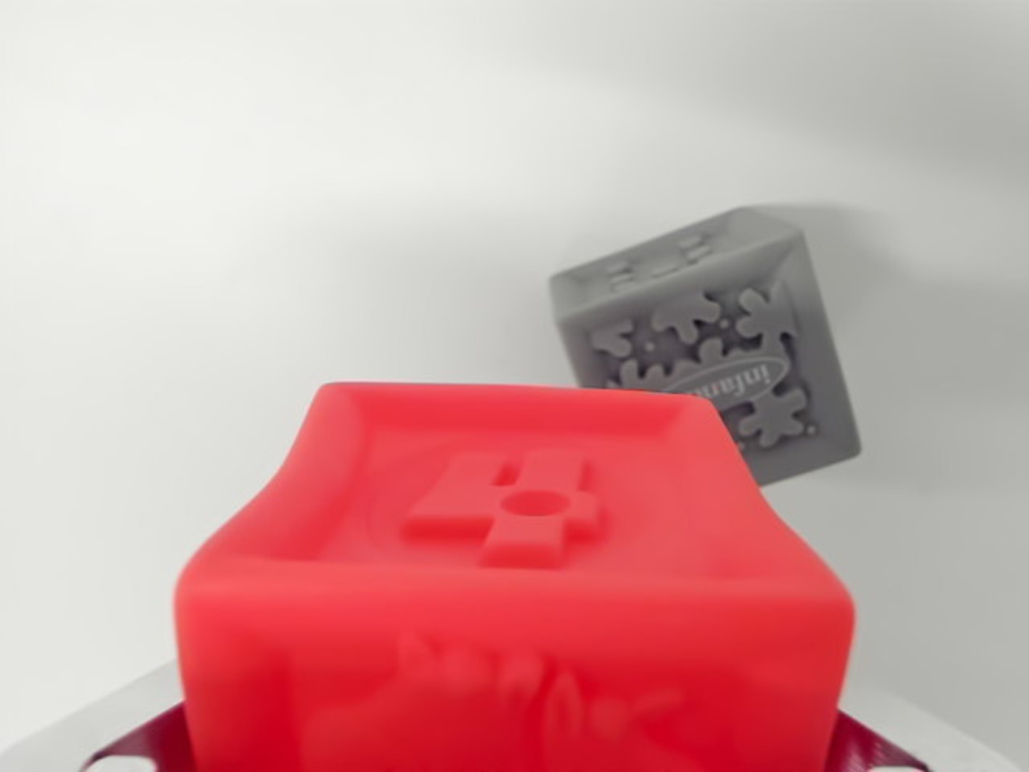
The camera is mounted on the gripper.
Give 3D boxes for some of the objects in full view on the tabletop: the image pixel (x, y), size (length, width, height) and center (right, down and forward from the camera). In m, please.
1. gray toy block: [727, 311], [0.057, 0.057, 0.051], [0.045, -0.008, 0.202] m

